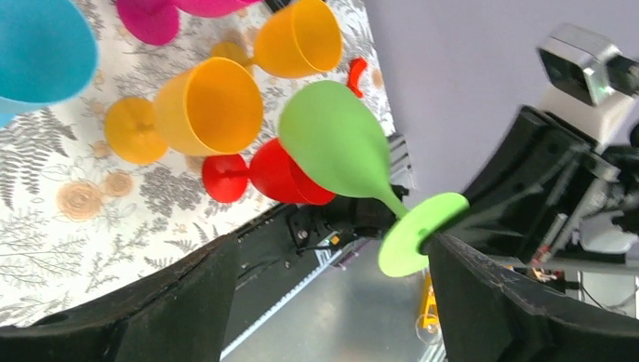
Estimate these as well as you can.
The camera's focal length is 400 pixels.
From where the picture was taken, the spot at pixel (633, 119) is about 64 centimeters away.
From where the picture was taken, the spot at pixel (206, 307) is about 11 centimeters away.
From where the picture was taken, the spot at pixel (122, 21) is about 46 centimeters away.
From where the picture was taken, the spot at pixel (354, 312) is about 74 centimeters away.
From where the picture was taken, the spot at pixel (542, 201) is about 27 centimeters away.
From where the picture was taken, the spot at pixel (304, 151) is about 33 centimeters away.
